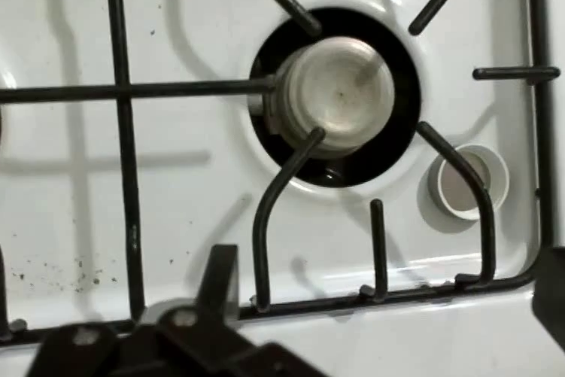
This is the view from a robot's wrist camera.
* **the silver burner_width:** 65 mm
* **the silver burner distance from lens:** 300 mm
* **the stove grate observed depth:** 299 mm
